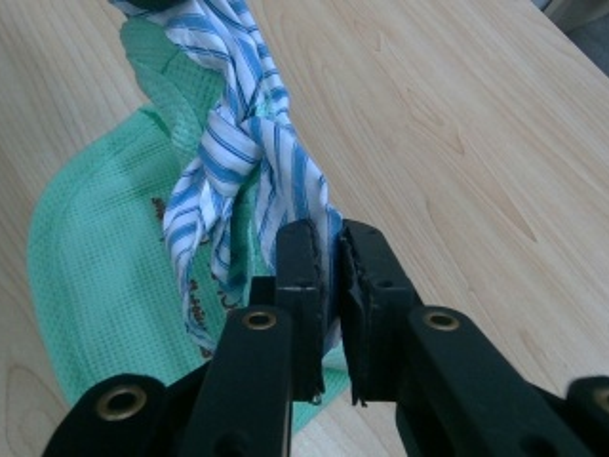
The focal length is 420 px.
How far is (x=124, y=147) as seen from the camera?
0.220 m

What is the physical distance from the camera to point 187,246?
0.331 feet

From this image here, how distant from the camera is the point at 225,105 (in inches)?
4.12

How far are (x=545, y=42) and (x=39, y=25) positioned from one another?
1.260 feet

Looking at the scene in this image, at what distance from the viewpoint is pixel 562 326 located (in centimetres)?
24.1

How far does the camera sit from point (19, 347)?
6.79 inches

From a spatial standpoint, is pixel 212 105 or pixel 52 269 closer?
pixel 212 105

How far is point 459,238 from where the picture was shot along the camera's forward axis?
25.0 cm

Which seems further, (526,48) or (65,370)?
(526,48)

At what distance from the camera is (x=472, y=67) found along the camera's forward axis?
0.321m

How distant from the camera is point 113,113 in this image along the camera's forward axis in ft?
0.757

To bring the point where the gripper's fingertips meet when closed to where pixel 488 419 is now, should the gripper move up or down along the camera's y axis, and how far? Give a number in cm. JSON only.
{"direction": "down", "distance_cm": 1.7}

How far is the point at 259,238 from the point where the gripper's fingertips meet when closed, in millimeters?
20

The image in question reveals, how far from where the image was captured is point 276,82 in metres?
0.115

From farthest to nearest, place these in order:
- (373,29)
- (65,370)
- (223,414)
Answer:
1. (373,29)
2. (65,370)
3. (223,414)

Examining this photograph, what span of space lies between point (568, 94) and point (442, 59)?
4.27 inches

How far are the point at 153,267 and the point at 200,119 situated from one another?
9.3 cm

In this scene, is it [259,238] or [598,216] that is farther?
[598,216]

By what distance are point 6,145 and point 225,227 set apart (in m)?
0.171

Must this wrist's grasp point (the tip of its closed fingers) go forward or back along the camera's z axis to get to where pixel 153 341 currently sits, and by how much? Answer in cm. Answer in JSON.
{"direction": "forward", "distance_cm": 7.0}

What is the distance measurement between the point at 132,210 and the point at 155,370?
0.080m

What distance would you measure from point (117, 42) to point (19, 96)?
66 mm

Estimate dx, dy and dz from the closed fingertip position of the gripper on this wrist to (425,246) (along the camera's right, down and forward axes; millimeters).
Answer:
(65, 4, 130)

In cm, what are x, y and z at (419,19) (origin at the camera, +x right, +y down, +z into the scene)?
(9.1, -16.6, 33.0)

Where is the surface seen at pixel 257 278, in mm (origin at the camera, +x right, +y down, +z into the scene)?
(-9, 10, 83)

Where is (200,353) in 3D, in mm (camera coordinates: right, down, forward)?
(-47, 56, 184)

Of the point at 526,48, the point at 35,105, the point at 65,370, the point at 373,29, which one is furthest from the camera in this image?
the point at 526,48
